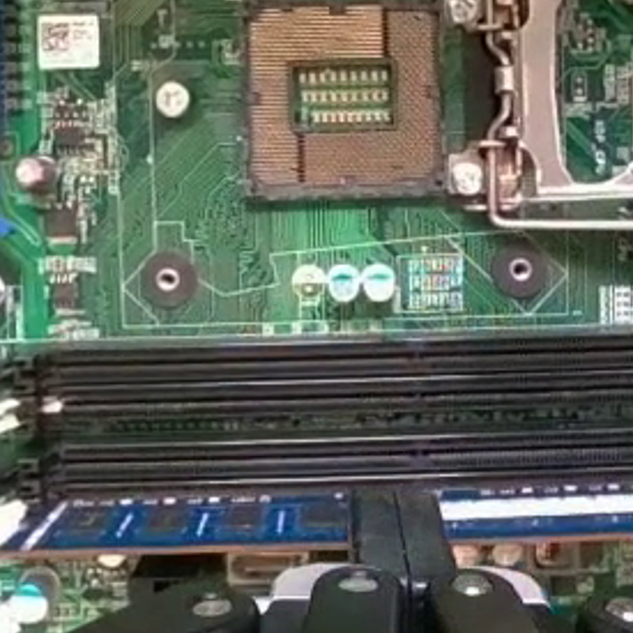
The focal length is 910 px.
The camera is separated from the ram at (194, 525) by 17.6 cm.
The distance between the camera and the processor socket at (330, 95) comes out to 19.3 cm.
The physical width of the processor socket at (330, 95) comes out to 4.0 cm.
The distance between the lens and the green motherboard at (171, 231) is 19.5 cm.
